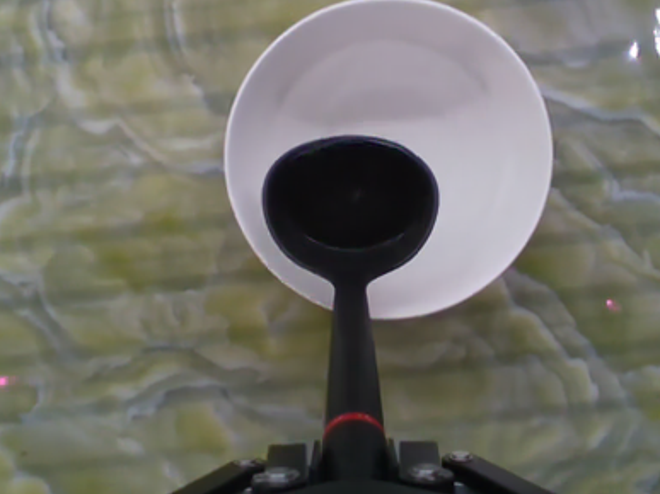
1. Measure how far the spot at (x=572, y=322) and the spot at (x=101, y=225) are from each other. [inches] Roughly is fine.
13 inches
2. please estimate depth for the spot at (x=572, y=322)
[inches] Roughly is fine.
20 inches
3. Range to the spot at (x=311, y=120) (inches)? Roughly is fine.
19 inches
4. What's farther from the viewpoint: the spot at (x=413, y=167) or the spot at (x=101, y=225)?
the spot at (x=101, y=225)
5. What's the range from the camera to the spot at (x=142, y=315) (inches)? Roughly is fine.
21 inches
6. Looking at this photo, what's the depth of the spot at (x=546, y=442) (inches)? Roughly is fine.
21 inches
